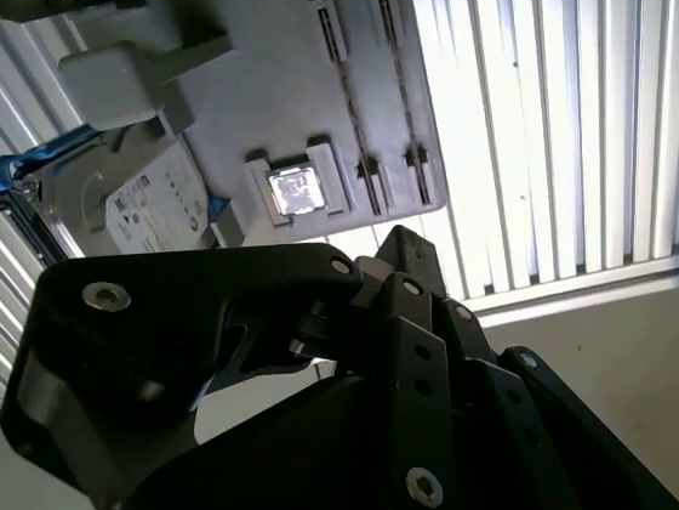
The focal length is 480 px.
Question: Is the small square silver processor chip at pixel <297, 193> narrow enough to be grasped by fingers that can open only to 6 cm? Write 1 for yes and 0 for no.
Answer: 1

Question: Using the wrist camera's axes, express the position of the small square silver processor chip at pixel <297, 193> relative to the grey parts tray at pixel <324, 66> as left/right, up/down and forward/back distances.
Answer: left by 2 cm; down by 8 cm; forward by 4 cm

